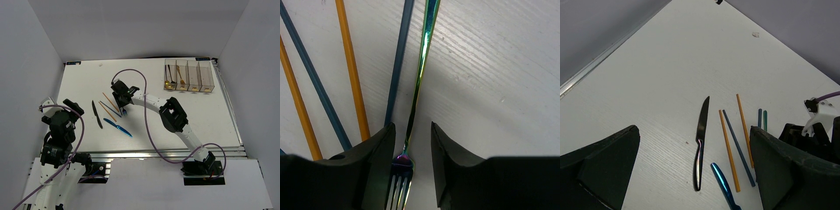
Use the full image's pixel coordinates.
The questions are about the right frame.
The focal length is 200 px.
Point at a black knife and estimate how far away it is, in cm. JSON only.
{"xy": [701, 146], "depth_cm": 43.2}
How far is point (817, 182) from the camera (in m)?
0.061
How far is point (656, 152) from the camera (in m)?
0.399
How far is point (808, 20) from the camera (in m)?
0.592
